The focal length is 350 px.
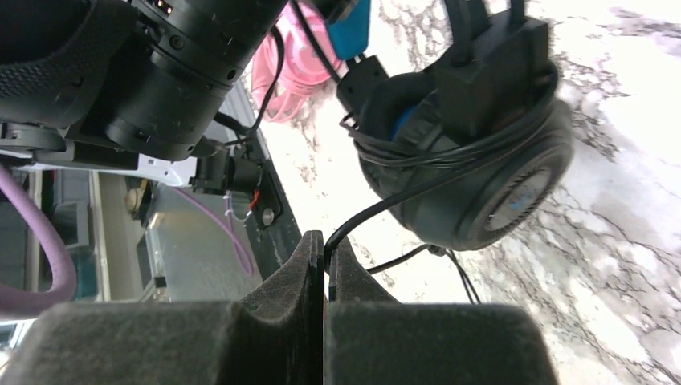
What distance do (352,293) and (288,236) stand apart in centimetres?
51.3

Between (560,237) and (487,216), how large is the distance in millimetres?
188

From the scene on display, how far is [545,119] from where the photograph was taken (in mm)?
161

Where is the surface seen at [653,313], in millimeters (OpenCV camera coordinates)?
(246, 94, 273)

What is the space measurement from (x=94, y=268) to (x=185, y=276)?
1534 millimetres

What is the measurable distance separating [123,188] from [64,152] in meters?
2.730

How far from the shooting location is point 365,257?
47.1 centimetres

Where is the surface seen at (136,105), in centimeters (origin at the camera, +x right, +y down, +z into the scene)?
(-9.1, -3.9, 15.3)

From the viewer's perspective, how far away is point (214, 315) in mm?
33

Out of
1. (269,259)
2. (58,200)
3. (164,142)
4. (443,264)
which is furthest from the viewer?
(58,200)

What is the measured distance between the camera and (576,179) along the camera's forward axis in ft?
1.035

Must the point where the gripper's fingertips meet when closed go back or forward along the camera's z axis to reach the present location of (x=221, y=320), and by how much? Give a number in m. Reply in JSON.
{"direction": "back", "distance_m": 0.116}

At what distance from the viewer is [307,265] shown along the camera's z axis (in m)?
0.103

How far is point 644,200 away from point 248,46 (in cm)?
32.3

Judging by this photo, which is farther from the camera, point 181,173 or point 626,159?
point 181,173

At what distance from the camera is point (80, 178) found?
2.208 metres

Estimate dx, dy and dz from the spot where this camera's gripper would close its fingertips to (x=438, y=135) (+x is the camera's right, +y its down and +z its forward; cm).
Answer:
(5.3, -4.9, 2.4)

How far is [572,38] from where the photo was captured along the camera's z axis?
0.326 meters

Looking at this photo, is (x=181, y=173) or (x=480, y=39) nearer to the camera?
(x=480, y=39)

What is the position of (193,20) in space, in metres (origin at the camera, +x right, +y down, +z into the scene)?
(-0.062, -0.073, 0.144)

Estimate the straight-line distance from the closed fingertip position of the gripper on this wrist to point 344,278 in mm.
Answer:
58

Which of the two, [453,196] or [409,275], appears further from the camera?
[409,275]

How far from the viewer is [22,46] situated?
0.110 metres

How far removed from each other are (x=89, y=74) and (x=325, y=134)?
1.394ft

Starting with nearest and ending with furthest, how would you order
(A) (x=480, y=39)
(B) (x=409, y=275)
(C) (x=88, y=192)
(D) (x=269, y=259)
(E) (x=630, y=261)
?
(A) (x=480, y=39) < (E) (x=630, y=261) < (B) (x=409, y=275) < (D) (x=269, y=259) < (C) (x=88, y=192)

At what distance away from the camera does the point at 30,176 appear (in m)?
2.064

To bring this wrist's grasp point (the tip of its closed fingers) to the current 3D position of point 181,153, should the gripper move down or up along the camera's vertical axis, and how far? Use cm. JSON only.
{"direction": "up", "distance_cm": 4.0}
